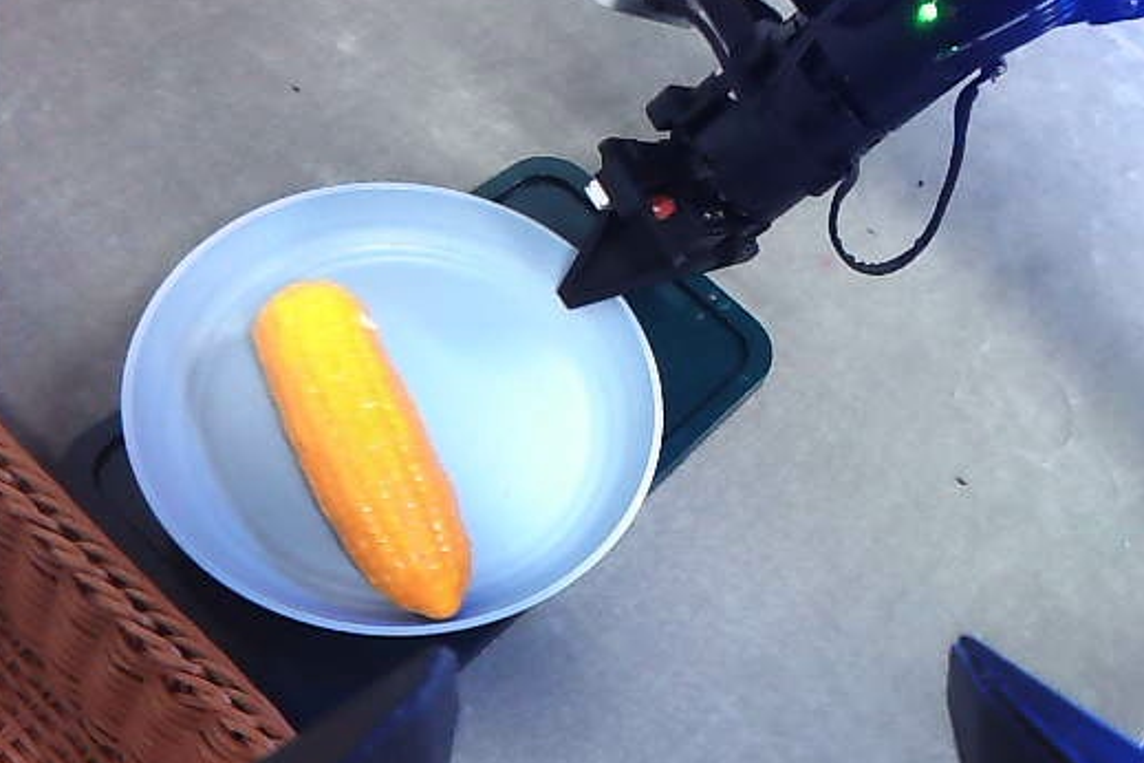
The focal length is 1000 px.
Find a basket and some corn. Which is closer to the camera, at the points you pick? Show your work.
Basket: at (73, 715), depth ~ 33.6 cm
Corn: at (360, 446), depth ~ 37.6 cm
Comparison: 33.6 < 37.6
Closer: basket
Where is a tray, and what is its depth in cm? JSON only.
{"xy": [726, 340], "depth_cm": 49.0}
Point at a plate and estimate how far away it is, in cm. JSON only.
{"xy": [536, 382], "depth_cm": 45.1}
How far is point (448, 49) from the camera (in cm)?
54.6
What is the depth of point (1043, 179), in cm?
60.9
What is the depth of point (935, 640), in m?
0.441
